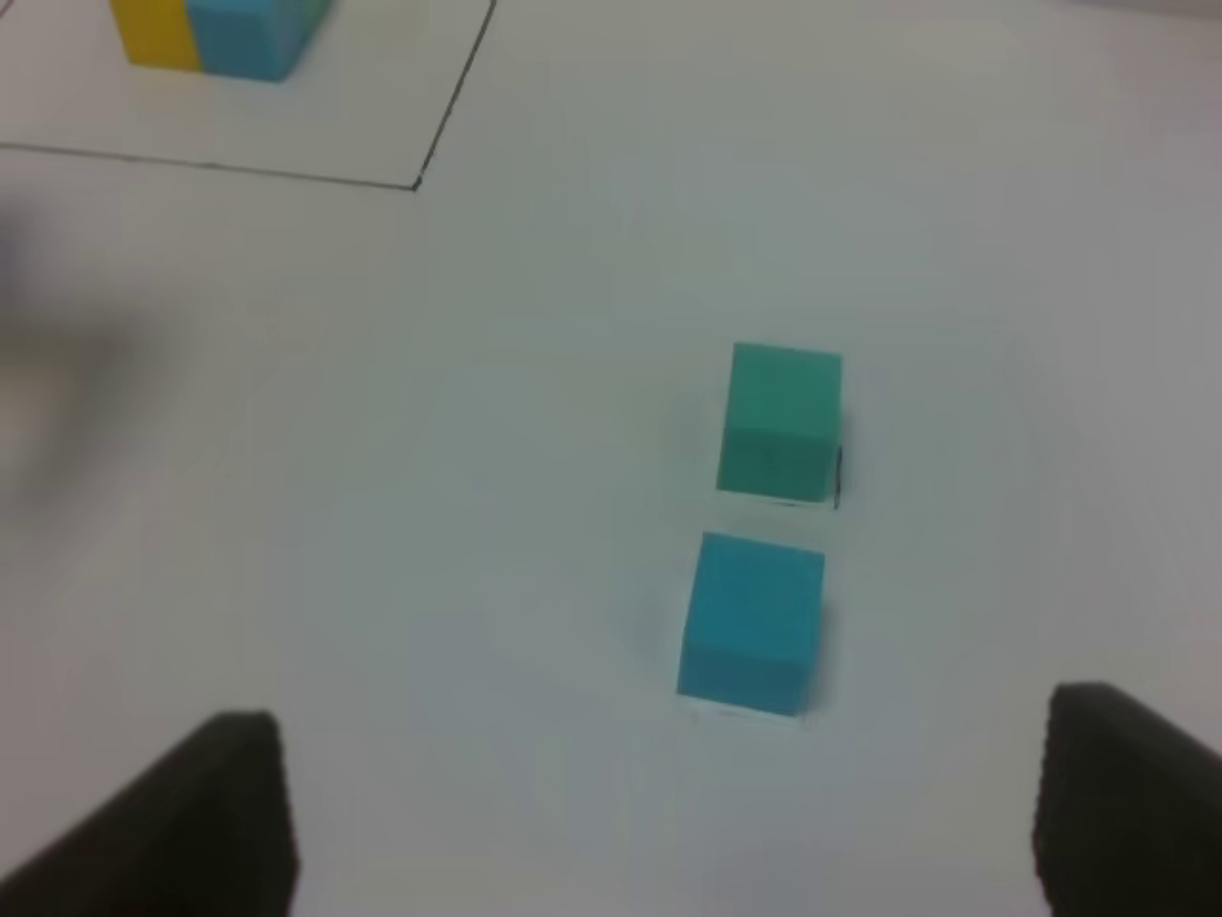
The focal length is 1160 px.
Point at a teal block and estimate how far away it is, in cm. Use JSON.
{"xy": [779, 421], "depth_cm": 40.8}
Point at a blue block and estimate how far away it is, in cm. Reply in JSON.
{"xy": [751, 621], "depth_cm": 35.9}
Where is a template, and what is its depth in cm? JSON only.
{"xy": [210, 29], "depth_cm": 56.8}
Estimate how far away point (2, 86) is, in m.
0.574
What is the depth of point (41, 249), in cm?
50.3
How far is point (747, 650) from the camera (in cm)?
35.5
